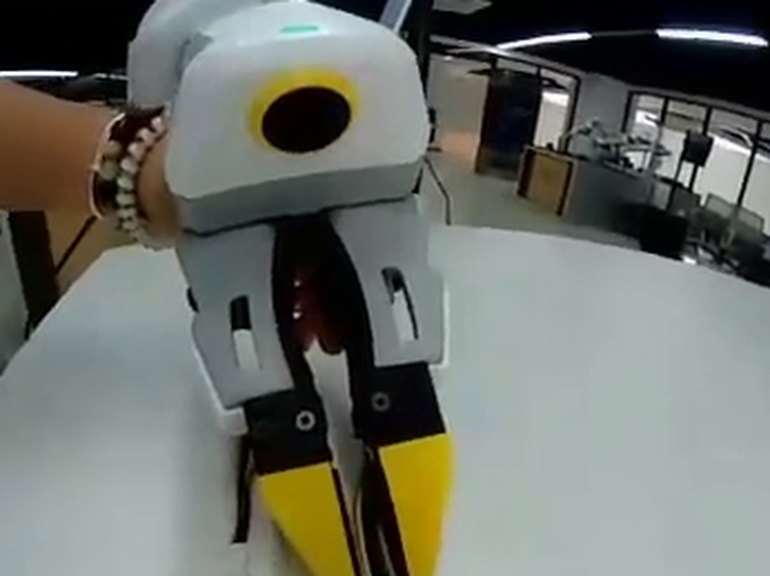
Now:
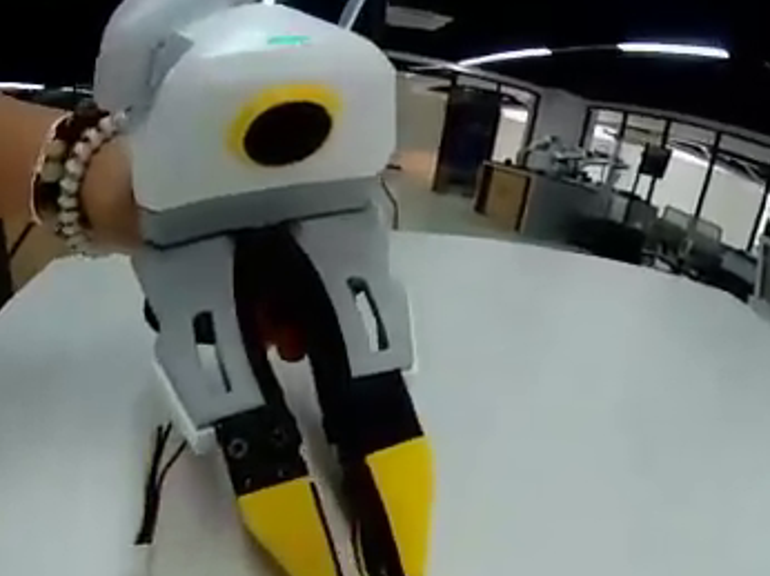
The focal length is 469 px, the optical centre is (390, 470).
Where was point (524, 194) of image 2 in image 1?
[566, 180]
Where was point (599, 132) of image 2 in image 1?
[641, 117]
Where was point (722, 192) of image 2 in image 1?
[764, 182]
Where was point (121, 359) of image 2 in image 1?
[181, 351]
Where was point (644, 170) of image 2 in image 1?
[686, 157]
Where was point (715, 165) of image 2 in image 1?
[757, 154]
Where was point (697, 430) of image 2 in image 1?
[732, 432]
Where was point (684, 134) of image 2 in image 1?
[725, 121]
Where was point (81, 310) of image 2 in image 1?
[136, 300]
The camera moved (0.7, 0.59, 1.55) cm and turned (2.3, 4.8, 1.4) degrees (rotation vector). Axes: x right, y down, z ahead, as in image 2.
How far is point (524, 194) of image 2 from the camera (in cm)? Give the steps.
Match in image 1: (566, 180)
Lens distortion: too large to triangulate
Depth by eye ~ 381.5 cm
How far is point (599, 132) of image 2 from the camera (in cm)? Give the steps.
Match in image 1: (641, 117)
Lens distortion: too large to triangulate
Depth by eye ~ 421.0 cm
